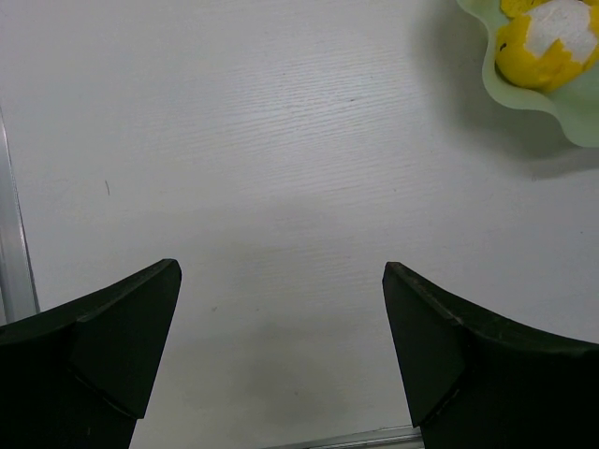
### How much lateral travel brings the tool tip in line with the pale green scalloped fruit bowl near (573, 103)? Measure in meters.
right by 0.232 m

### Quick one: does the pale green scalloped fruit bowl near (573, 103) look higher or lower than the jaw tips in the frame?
higher

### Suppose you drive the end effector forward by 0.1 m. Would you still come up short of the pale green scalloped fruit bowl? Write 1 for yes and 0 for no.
1

